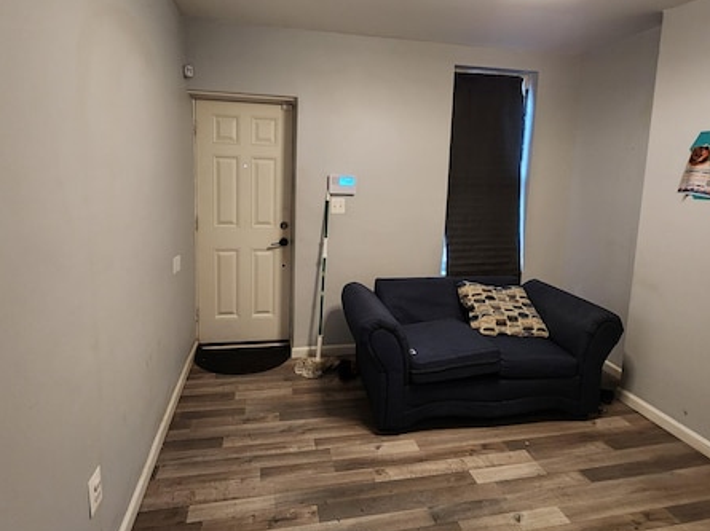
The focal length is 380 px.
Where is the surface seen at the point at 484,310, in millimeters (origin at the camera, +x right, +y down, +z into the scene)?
(912, 286, 2805)

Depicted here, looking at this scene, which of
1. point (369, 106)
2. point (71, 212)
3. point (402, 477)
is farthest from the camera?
point (369, 106)

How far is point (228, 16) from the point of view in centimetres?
245

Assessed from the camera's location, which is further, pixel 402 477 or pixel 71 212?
pixel 402 477

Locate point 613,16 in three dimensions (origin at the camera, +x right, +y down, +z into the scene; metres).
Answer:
(1.68, -1.64, 2.35)

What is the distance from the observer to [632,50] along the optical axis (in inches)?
107

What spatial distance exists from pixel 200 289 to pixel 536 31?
327 cm

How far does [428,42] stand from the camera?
2.88 m

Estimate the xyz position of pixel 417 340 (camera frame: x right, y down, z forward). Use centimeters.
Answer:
(39, 45, 252)

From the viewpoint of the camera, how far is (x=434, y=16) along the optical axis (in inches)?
93.8

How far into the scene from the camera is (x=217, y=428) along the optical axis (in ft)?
7.76

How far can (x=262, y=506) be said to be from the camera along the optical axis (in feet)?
6.13

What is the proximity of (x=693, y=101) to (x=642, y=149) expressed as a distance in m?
0.54

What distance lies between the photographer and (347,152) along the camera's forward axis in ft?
9.64

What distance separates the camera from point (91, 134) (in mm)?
1212

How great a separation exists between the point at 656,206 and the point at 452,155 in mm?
1449

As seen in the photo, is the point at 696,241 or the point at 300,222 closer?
the point at 696,241

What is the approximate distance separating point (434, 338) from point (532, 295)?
98 centimetres

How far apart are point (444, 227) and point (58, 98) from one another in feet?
9.21

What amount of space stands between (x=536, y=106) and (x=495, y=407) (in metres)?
2.48

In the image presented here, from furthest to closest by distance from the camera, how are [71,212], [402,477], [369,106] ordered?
[369,106], [402,477], [71,212]

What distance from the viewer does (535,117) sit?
10.6 feet
